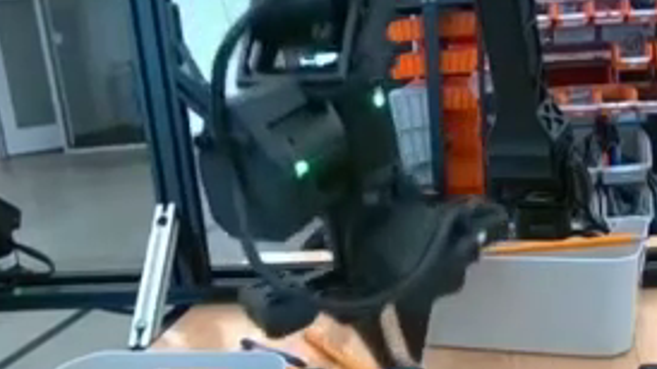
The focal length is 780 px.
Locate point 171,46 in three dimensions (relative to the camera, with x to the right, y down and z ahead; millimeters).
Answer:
(-144, -126, 757)

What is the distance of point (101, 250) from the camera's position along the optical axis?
329.9cm

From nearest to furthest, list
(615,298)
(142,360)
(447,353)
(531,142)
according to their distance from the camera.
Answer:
(142,360), (615,298), (447,353), (531,142)

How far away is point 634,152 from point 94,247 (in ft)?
7.29

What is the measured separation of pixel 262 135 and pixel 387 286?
0.413ft

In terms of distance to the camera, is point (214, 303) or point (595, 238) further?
point (214, 303)

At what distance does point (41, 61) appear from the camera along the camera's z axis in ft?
17.09

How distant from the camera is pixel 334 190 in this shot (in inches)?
17.36

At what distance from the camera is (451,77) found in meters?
2.54

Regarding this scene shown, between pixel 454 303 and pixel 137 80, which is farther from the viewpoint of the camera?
pixel 137 80

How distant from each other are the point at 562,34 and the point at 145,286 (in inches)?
68.25

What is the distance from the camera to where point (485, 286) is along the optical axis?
586 millimetres

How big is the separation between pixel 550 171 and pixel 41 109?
5.02 m

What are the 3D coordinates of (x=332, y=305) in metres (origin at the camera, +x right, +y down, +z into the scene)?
(0.003, 0.074, 0.467)

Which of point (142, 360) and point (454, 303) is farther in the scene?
point (454, 303)

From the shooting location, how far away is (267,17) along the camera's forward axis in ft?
1.47

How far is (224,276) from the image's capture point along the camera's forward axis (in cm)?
84.0

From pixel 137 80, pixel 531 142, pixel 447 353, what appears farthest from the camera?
pixel 137 80

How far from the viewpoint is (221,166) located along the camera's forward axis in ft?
1.36

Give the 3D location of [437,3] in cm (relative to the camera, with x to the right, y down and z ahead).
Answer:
(35.6, -57.3, 252.0)

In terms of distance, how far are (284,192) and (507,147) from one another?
0.35m

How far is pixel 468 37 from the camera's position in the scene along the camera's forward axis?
251.0 centimetres

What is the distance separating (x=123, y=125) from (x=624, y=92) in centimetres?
379.4
